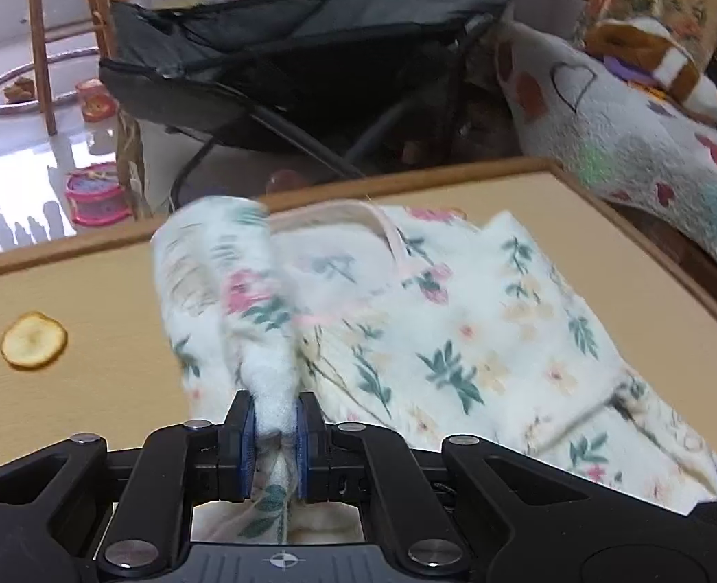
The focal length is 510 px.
i need the depth for point column 457, row 154
[centimeters]
Answer: about 123.5 cm
i need the depth for the quilted sofa at pixel column 676, row 161
[centimeters]
Answer: about 76.6 cm
i need the depth for the dried round slice at pixel column 34, row 340
[centimeters]
Answer: about 23.8 cm
i need the depth for point column 335, row 283
[centimeters]
Answer: about 28.9 cm
i need the depth for point column 359, row 37
[centimeters]
Answer: about 65.1 cm
